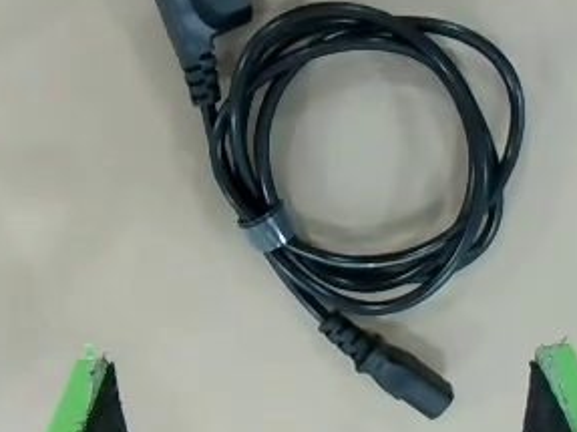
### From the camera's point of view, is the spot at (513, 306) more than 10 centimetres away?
yes

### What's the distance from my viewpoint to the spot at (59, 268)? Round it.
31 centimetres or so.

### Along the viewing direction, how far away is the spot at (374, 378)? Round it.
Its depth is about 30 centimetres.

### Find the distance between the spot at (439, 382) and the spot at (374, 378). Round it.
Best guess: 3 centimetres.

